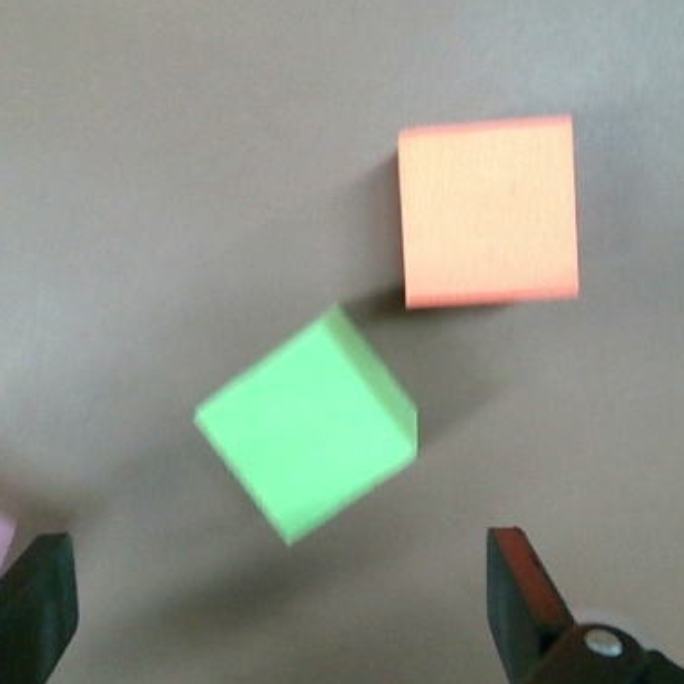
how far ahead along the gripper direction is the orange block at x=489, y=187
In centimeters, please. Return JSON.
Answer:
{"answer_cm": 8.1}
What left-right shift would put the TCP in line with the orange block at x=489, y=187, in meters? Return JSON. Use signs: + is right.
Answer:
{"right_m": 0.065}
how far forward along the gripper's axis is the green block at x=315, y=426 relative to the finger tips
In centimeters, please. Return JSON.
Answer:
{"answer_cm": 8.6}
